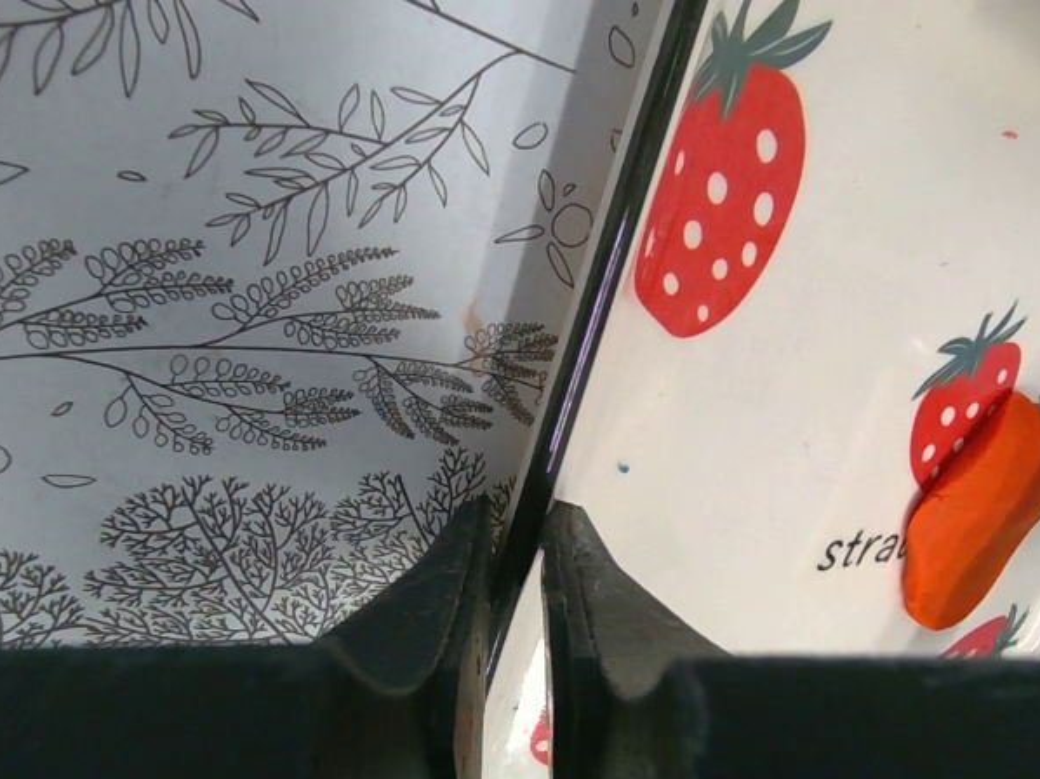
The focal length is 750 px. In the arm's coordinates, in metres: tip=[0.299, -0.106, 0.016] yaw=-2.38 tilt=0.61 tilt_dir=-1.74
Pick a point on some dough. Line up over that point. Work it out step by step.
Dough: pixel (993, 506)
Spot straight below the gripper: (510, 502)
Gap right in the image ≈ 0.183 m
Gap up in the image ≈ -0.061 m
Image right, in the arm's axes = (cos(yaw), sin(yaw)) = (cos(-2.38), sin(-2.38)) = (-0.724, -0.690)
Image up, in the arm's axes = (-sin(yaw), cos(yaw)) = (0.690, -0.724)
Move = gap right × image right + gap up × image up = 0.183 × (-0.724, -0.690) + (-0.061) × (0.690, -0.724) = (-0.175, -0.082) m
Goal = tip + move = (0.299, -0.106) + (-0.175, -0.082) = (0.124, -0.188) m
Length of the move = √((-0.175)² + (-0.082)²) = 0.193 m
Lined up already (within 0.02 m)? 0.193 ≥ 0.02, so no
